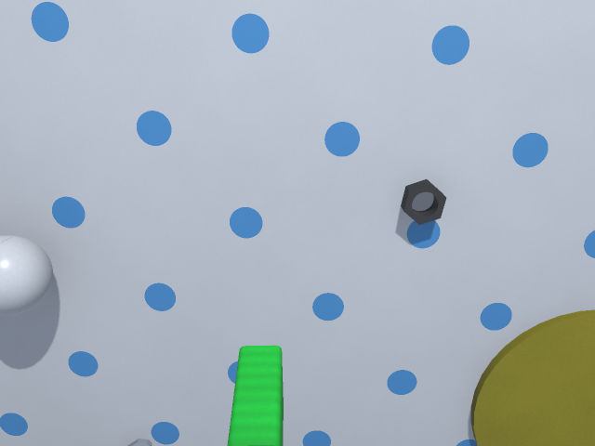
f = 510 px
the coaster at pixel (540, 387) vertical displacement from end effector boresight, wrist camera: 2.9 inches down.
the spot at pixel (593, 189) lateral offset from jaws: 2.8 inches right.
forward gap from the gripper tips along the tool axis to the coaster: 2.7 inches.
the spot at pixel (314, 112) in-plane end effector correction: 1.0 inches left, 1.1 inches up.
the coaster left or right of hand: Right.
